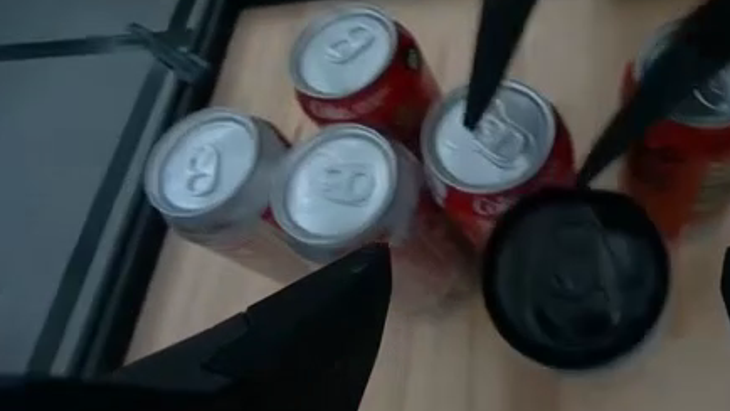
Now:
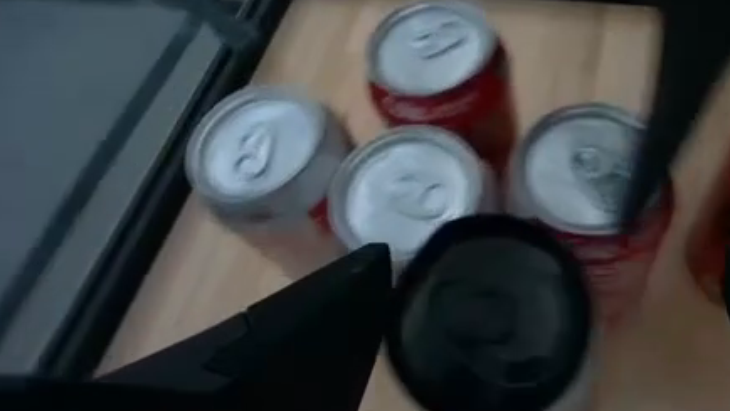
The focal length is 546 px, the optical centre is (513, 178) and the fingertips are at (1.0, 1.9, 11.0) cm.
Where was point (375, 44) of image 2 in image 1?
[297, 58]
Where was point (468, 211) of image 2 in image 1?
[391, 190]
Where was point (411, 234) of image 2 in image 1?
[348, 218]
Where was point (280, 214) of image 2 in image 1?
[235, 221]
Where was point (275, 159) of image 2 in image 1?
[222, 173]
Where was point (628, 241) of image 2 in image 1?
[529, 191]
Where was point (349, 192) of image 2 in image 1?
[289, 192]
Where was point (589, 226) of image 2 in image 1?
[495, 184]
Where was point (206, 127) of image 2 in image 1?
[159, 155]
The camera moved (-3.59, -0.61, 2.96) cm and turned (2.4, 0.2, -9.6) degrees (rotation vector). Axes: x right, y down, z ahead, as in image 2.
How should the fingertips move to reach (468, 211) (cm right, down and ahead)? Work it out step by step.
Same point in image 1: (391, 190)
Lens distortion: small
Without the rotation = (391, 190) rotated by (-2.4, -0.2, 9.6) degrees = (387, 192)
Parallax in x = 387 − 468 = -81 px
Pixels from centre = 387 − 513 = -126 px
Depth = (focal length × move right − pixels from centre × move ahead) / parallax = (546 × (-3.59) − (-126) × 2.96) / (-81) = (-1960.14 − (-372.96)) / (-81) = -1587.18 / (-81) = 19.6 cm
Right of the camera = (x − centre x) × depth / focal length = (468 − 513) × 19.6 / 546 = -1.6 cm
Down from the camera = (y − centre y) × depth / focal length = (211 − 178) × 19.6 / 546 = 1.2 cm
Offset = (right, down, depth) − fingertips = (-1.6, 1.2, 19.6) − (1.0, 1.9, 11.0) = (-2.6, -0.7, 8.6) cm
Would the fingertips close on that exact spot? no
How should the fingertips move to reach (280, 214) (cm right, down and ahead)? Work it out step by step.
Same point in image 1: (235, 221)
Lens distortion: small
Without the rotation = (235, 221) rotated by (-2.4, -0.2, 9.6) degrees = (227, 197)
Parallax in x = 227 − 280 = -53 px
Pixels from centre = 227 − 513 = -286 px
Depth = (focal length × move right − pixels from centre × move ahead) / parallax = (546 × (-3.59) − (-286) × 2.96) / (-53) = (-1960.14 − (-846.56)) / (-53) = -1113.58 / (-53) = 21.0 cm
Right of the camera = (x − centre x) × depth / focal length = (280 − 513) × 21.0 / 546 = -9.0 cm
Down from the camera = (y − centre y) × depth / focal length = (214 − 178) × 21.0 / 546 = 1.4 cm
Offset = (right, down, depth) − fingertips = (-9.0, 1.4, 21.0) − (1.0, 1.9, 11.0) = (-10.0, -0.5, 10.0) cm
Would the fingertips close on that exact spot? no
